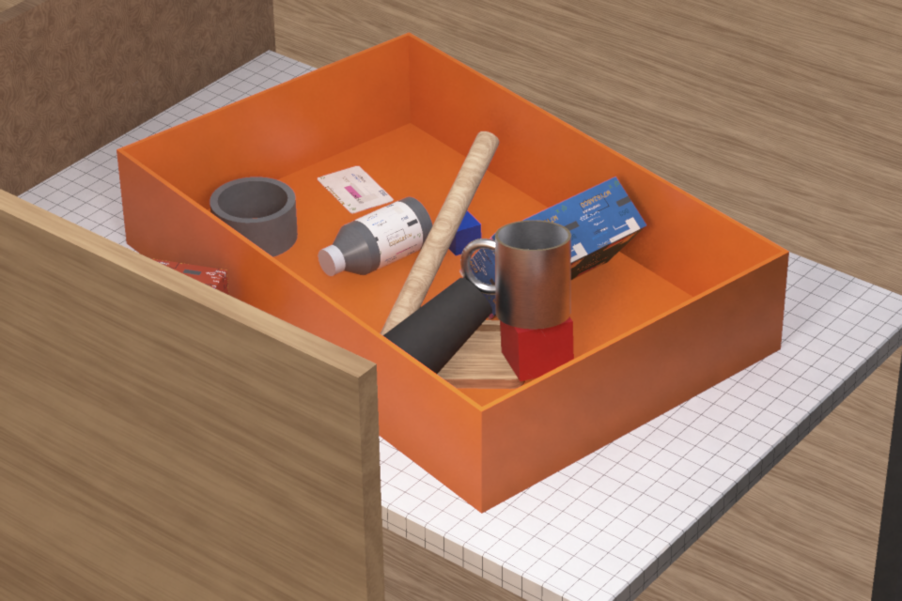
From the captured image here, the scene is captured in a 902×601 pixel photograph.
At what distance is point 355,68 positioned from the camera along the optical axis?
266.2 cm

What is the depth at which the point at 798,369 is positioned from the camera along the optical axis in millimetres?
2359

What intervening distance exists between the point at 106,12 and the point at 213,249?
39.9 centimetres

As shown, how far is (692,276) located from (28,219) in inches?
35.05

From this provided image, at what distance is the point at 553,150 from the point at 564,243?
31.8 cm

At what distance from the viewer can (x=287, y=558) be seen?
1753mm

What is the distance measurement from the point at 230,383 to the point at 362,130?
1.052 metres

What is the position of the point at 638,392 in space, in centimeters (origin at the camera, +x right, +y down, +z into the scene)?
(18.1, 8.9, 225.7)

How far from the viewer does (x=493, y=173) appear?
2.664 meters

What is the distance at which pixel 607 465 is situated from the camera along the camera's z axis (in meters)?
2.236

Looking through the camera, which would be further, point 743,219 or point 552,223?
point 743,219

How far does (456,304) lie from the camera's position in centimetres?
227.7

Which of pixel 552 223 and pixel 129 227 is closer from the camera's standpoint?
pixel 552 223

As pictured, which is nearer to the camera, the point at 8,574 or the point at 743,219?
the point at 8,574

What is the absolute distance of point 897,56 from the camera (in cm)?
479.4

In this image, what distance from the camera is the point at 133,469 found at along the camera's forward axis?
6.003 ft

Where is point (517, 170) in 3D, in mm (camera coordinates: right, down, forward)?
(74, -146, 2625)

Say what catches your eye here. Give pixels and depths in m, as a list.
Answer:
- cup (442,325): 2.268 m
